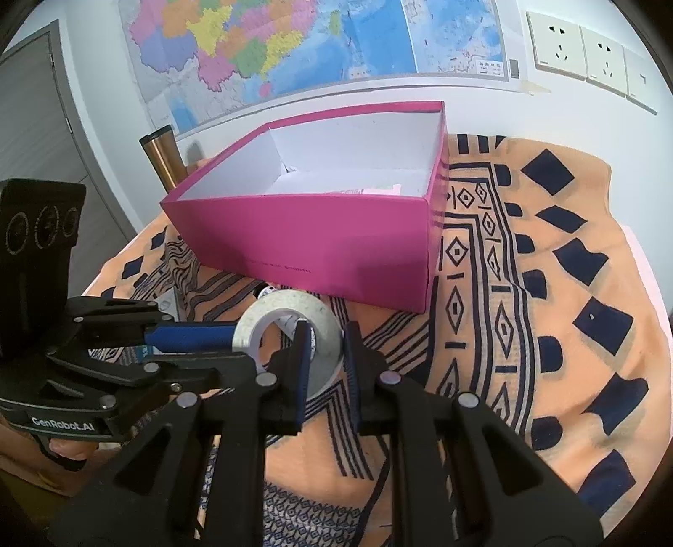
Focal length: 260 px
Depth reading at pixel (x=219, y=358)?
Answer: Estimated at 103 millimetres.
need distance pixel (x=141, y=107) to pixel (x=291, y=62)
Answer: Straight line: 619 millimetres.
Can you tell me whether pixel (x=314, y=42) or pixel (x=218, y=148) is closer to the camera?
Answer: The closer one is pixel (x=314, y=42).
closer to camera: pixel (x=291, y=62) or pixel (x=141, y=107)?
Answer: Pixel (x=291, y=62), I think.
